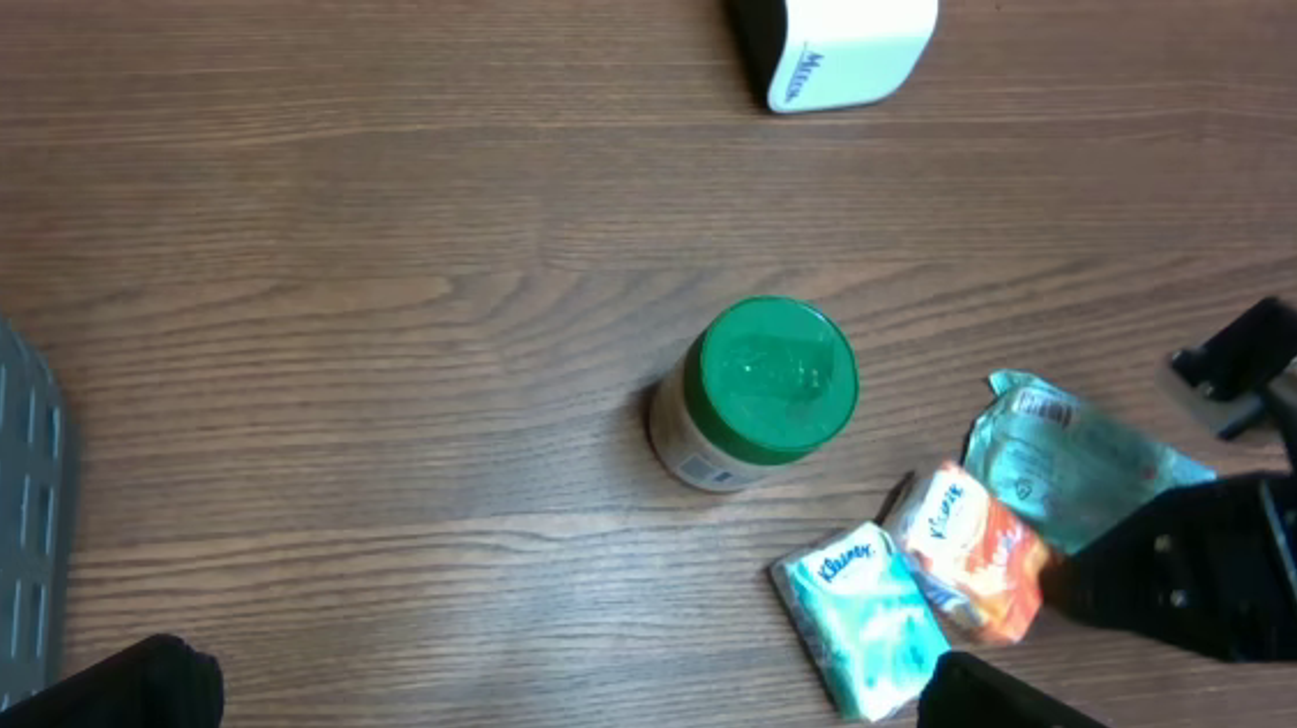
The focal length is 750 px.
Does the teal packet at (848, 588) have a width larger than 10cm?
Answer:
no
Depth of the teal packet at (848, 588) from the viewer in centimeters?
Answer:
32.8cm
